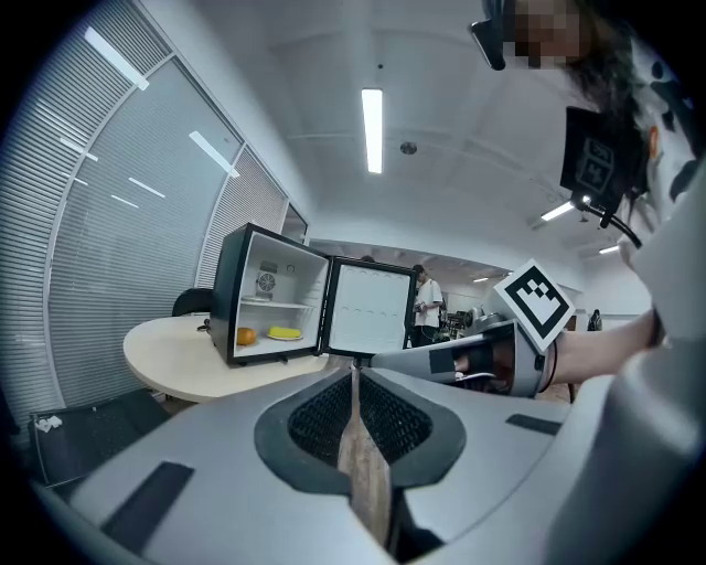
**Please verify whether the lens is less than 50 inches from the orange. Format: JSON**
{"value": true}

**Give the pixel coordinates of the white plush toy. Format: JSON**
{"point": null}

